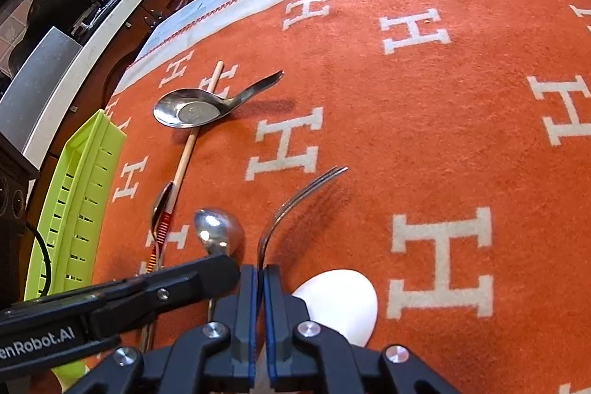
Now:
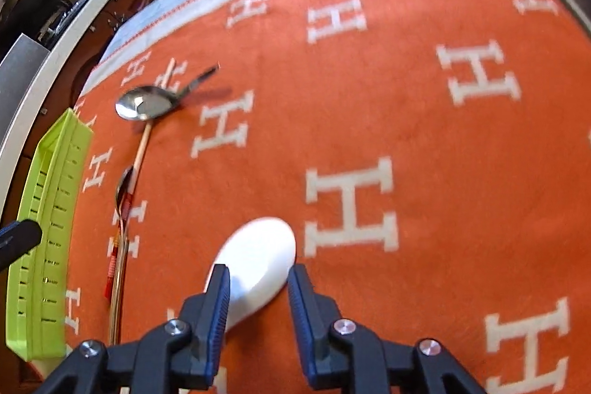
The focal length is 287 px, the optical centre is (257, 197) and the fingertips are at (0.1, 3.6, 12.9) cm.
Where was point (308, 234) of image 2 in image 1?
[393, 292]
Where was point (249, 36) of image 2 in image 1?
[312, 40]
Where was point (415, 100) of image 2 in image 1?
[512, 135]
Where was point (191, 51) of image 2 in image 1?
[242, 54]
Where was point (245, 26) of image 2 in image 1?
[306, 28]
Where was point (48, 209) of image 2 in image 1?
[73, 217]
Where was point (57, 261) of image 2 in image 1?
[80, 278]
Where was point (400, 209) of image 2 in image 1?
[497, 270]
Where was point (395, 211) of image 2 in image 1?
[491, 272]
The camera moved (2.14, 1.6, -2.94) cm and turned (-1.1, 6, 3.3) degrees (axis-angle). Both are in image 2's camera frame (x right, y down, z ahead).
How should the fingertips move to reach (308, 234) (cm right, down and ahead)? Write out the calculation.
Match in image 1: (393, 292)
Lens distortion: too large to triangulate
Estimated depth ≈ 13.9 cm
Right of the camera = (x - centre x) × depth / focal length = (308 - 257) × 13.9 / 287 = 2.5 cm
Down from the camera = (y - centre y) × depth / focal length = (234 - 197) × 13.9 / 287 = 1.8 cm
From the fingertips = (right, down, depth) - fingertips = (2.5, 1.8, 13.9) - (0.1, 3.6, 12.9) = (2.4, -1.8, 1.0) cm
Would closing now pinch that exact spot? maybe
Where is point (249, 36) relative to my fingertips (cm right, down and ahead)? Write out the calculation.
Match in image 1: (312, 40)
Lens distortion: too large to triangulate
Estimated depth ≈ 22.3 cm
Right of the camera ≈ -0.7 cm
Down from the camera ≈ -14.1 cm
From the fingertips = (right, down, depth) - fingertips = (-0.7, -14.1, 22.3) - (0.1, 3.6, 12.9) = (-0.8, -17.7, 9.4) cm
Would closing now pinch that exact spot? no
